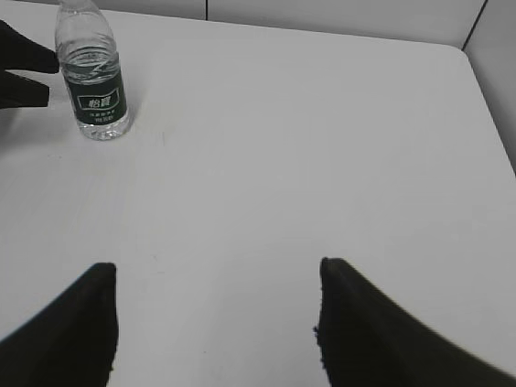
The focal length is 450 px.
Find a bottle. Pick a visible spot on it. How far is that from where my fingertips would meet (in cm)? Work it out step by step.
Where the fingertips would meet: pixel (221, 296), depth ≈ 12.1 cm
Bottle: pixel (88, 55), depth ≈ 42.1 cm
Ahead = object depth - fingertip depth = 42.1 - 12.1 = 30.0 cm
Right of the fingertips ≈ -12.7 cm
Down from the fingertips ≈ -16.3 cm
Distance = √(ahead² + right² + down²) = √(30.0² + (-12.7)² + (-16.3)²) = 36.4 cm
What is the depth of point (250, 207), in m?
0.449
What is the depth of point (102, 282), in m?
0.103
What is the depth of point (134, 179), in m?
0.465
